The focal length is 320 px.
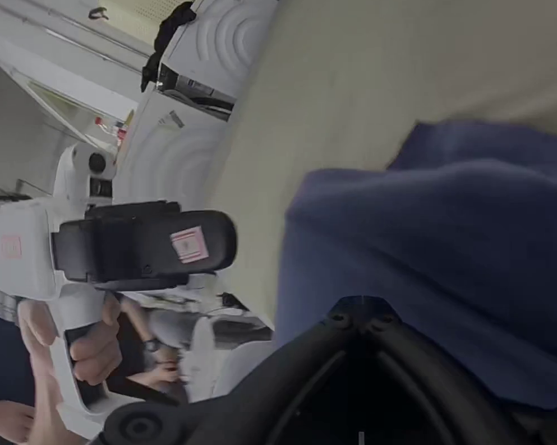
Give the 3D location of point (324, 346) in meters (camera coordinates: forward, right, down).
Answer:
(0.081, 0.011, 0.033)

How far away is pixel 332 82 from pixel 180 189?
915 millimetres

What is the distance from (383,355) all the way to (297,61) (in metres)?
0.505

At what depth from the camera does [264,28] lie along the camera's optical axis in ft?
3.894

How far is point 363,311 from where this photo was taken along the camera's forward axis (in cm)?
9.6

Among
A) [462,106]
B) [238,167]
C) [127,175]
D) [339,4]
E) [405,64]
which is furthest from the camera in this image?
[127,175]

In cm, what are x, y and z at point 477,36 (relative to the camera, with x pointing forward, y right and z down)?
(13.6, 11.2, -10.8)

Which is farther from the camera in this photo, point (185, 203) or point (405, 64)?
point (185, 203)

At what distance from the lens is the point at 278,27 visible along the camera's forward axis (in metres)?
0.815

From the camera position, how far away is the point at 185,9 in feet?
3.515

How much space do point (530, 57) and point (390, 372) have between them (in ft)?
0.493

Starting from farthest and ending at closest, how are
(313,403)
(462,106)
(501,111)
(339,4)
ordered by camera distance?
(339,4) → (462,106) → (501,111) → (313,403)

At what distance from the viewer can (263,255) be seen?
0.386 m

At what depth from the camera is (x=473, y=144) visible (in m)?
0.129

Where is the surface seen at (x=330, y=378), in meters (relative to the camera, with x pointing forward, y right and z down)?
(0.075, 0.011, 0.040)

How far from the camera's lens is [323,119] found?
31.5 cm

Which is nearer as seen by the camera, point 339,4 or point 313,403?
point 313,403

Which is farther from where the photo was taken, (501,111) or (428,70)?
(428,70)

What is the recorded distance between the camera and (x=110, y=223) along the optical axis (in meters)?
0.189

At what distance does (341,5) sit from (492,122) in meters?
0.359

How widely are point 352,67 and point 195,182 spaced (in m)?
0.942

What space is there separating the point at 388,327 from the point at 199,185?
1128mm

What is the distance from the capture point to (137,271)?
188 mm
